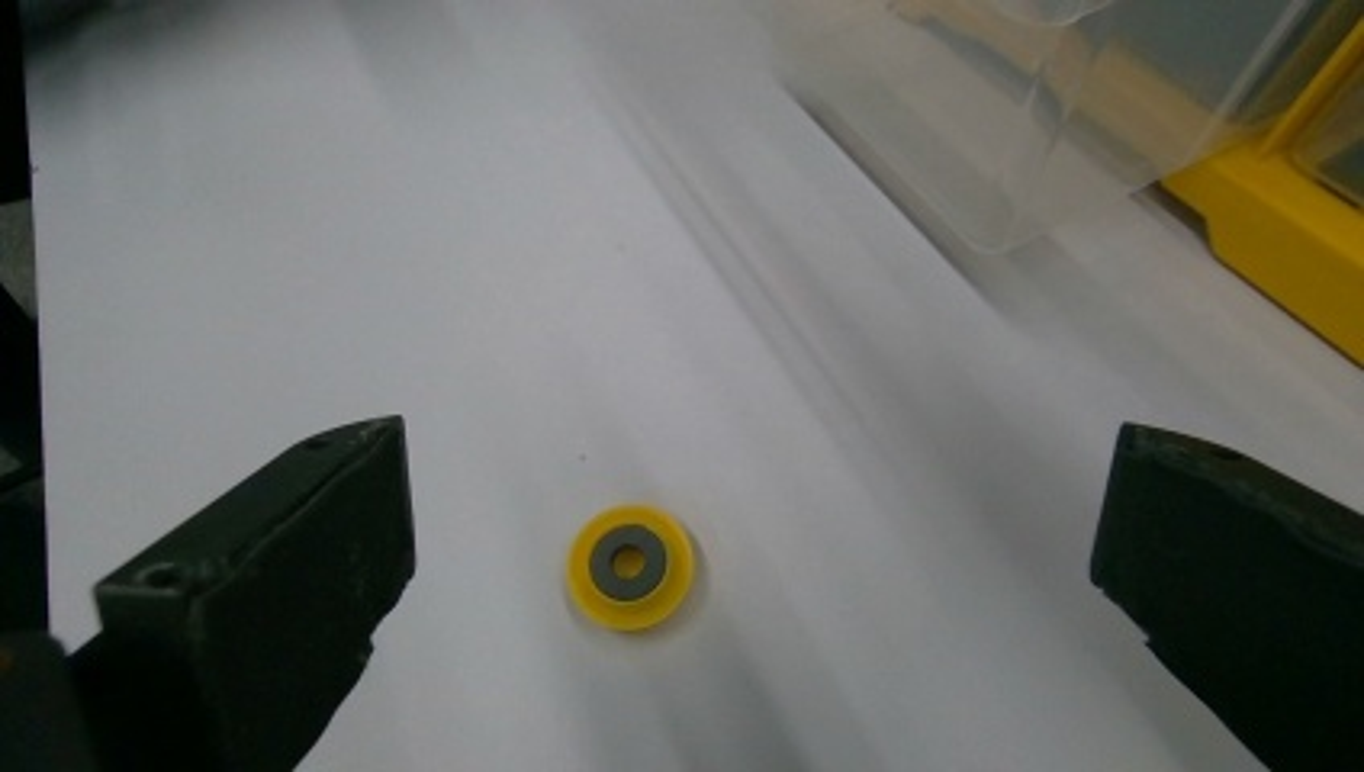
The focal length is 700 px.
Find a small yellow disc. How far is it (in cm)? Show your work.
Position in the image: (632, 561)
Edge pixels: (567, 567), (693, 567)
Span in pixels = 693 − 567 = 126 px
Real span ≈ 3.0 cm
Depth = focal length × real span / span in pixels = 700 × 3.0 / 126 = 16.7 cm
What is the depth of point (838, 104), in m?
0.250
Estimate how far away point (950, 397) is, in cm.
18.6
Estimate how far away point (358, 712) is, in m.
0.156
